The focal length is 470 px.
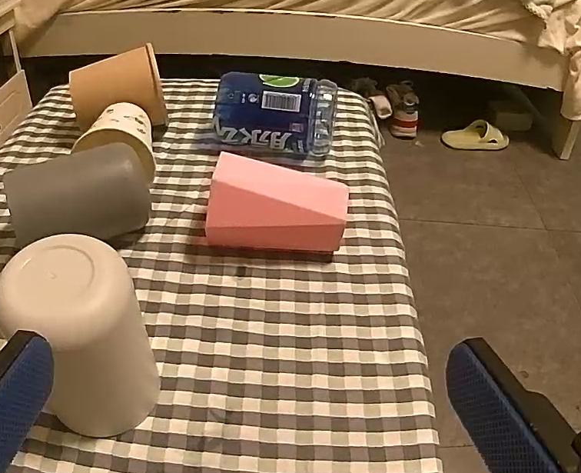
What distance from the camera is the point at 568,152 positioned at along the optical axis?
144.4 centimetres

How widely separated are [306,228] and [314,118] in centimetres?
13.3

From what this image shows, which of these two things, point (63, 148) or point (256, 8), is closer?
point (63, 148)

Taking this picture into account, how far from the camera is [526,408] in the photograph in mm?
82

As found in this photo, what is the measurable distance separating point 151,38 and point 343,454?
126.8 centimetres

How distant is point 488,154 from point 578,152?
1.435 ft

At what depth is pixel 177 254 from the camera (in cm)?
34.5

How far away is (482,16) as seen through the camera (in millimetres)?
1168

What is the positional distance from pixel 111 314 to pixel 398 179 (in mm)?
1193

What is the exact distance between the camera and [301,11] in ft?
3.886

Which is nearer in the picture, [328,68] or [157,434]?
[157,434]

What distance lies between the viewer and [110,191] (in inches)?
12.49

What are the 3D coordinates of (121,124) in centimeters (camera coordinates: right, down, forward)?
(-13.5, -8.8, 35.3)

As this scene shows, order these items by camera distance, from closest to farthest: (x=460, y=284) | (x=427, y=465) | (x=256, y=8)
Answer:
(x=427, y=465) < (x=460, y=284) < (x=256, y=8)

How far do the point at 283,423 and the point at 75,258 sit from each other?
146mm

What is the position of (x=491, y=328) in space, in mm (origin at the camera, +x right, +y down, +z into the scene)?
(436, 202, 951)

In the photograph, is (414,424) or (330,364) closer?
(414,424)

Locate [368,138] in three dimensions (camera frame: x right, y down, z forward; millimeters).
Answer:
(82, -101, 481)

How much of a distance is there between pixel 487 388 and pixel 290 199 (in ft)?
0.792

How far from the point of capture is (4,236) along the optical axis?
34.1 centimetres

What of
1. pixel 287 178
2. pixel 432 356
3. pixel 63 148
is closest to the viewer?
pixel 287 178

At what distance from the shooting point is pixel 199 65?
142.0 cm

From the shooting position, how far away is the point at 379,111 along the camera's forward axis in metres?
1.400
